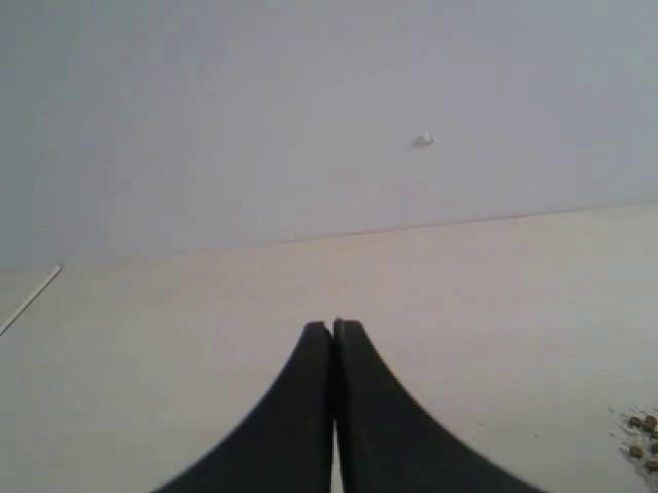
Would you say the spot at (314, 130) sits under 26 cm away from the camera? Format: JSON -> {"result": false}
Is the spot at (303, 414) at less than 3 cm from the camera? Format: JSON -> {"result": false}
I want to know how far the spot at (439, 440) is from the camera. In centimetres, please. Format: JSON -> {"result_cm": 7.0}
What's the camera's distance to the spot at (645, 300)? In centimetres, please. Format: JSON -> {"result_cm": 49.2}
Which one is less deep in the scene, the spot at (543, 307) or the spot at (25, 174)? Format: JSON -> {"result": "spot at (543, 307)"}
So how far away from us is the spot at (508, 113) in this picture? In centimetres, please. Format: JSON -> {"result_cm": 61.5}
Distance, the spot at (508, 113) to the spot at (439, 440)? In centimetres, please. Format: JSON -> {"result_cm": 60.5}
